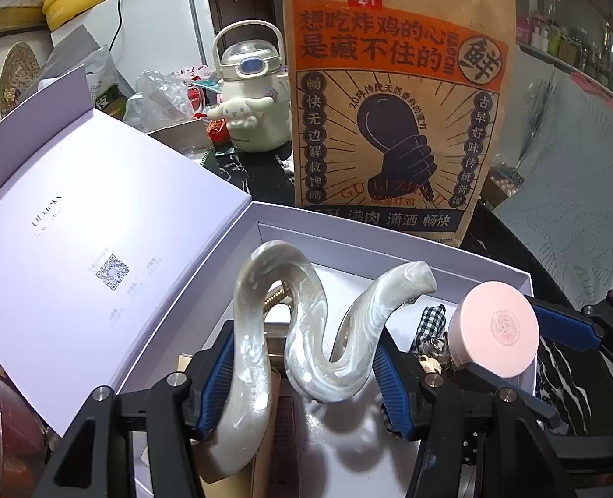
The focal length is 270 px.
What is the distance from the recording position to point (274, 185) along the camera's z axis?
0.319m

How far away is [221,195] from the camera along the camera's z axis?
19.6cm

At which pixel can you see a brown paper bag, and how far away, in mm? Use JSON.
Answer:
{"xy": [396, 106], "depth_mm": 146}

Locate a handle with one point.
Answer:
(280, 39)

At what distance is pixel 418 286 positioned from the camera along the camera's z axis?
10.7 centimetres

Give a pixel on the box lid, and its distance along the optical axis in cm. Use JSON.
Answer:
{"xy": [84, 246], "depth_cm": 13.6}

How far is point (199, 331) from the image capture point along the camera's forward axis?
17.6 cm

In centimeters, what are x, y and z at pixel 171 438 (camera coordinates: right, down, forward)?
(-3.4, 4.7, 4.9)

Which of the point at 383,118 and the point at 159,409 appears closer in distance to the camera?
the point at 159,409

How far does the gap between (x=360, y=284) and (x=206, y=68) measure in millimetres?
739

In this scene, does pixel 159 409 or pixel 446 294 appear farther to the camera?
pixel 446 294

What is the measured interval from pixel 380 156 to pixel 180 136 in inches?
7.48

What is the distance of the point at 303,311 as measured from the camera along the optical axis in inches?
3.80

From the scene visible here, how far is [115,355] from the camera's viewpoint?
117mm

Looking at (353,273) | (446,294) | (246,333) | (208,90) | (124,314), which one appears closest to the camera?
(246,333)

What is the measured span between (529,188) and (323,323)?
747mm

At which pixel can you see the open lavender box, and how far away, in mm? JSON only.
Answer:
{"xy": [500, 270], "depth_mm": 151}

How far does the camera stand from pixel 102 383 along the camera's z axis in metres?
0.106

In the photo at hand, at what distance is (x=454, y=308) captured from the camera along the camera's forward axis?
0.618ft

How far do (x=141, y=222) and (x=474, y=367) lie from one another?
0.211m

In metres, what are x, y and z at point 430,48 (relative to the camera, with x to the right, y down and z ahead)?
(0.073, -0.119, 0.113)
